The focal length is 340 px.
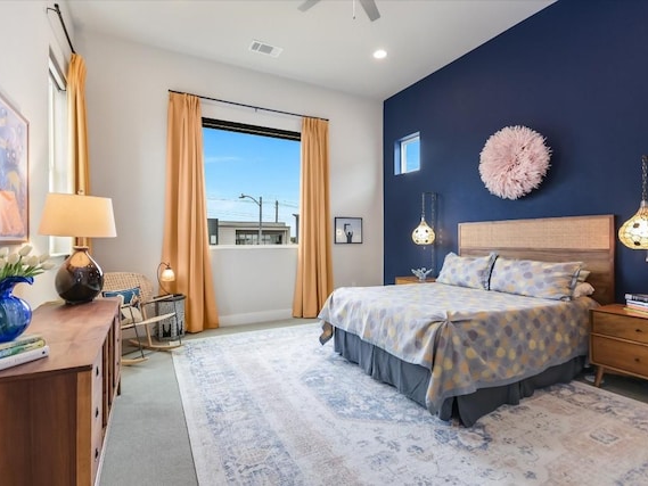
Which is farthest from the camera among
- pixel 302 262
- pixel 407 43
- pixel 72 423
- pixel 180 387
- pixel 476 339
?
pixel 302 262

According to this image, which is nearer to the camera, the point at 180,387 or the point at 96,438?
the point at 96,438

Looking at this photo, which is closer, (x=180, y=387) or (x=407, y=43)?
(x=180, y=387)

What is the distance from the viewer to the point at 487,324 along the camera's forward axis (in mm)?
2321

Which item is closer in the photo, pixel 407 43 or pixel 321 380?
pixel 321 380

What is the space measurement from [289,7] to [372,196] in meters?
3.07

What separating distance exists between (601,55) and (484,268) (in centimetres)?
218

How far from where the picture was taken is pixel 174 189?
423 cm

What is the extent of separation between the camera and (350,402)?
8.07ft

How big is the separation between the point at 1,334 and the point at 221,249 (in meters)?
3.36

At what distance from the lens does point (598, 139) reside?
313 cm

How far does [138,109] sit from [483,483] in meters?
4.68

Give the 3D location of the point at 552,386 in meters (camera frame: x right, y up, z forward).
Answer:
(1.81, -1.13, 2.71)

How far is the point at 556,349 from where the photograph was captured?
2.63 m

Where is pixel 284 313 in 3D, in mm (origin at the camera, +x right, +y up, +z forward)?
(-580, -1027, 4997)

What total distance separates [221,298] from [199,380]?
182 centimetres

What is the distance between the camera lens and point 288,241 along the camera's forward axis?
5.22m

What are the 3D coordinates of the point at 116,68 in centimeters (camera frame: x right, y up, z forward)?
(-238, 200, 395)

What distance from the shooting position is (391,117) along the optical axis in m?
5.66

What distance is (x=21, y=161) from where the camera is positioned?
2.01m

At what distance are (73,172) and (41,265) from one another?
2.17 meters

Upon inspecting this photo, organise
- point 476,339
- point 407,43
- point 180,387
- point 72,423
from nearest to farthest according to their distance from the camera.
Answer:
point 72,423 → point 476,339 → point 180,387 → point 407,43

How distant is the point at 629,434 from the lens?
2038 mm
